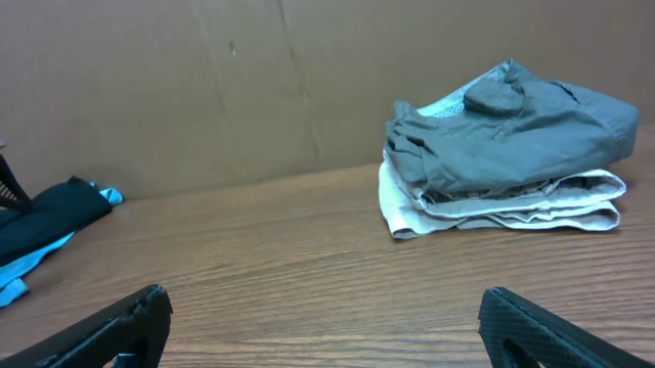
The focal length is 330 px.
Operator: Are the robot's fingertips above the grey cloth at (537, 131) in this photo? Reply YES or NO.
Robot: NO
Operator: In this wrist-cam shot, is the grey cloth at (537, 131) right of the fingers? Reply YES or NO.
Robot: YES
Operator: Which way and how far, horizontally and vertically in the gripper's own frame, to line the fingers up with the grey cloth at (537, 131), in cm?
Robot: 25.9 centimeters to the right and 3.9 centimeters down
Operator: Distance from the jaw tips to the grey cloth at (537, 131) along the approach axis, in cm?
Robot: ~32.4 centimeters
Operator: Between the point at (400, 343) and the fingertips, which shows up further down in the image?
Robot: the point at (400, 343)
